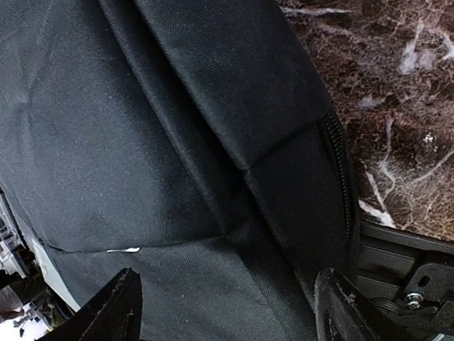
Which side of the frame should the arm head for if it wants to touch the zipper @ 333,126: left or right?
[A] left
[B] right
B

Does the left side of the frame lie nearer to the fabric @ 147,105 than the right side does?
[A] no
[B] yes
B

